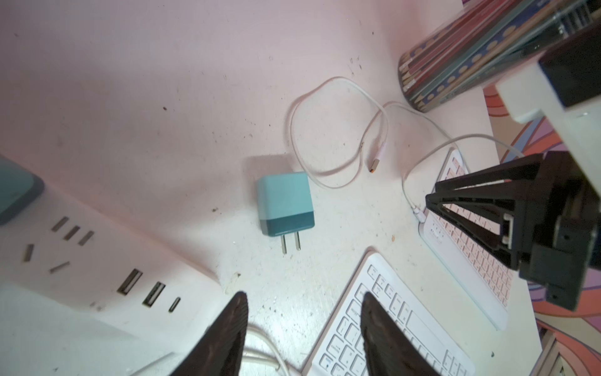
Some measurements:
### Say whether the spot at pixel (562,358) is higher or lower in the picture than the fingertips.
lower

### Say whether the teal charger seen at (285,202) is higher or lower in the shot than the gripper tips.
higher

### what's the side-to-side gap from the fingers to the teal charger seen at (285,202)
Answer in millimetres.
13 to the left

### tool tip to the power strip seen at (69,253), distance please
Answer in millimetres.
120

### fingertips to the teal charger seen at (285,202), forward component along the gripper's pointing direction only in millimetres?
77

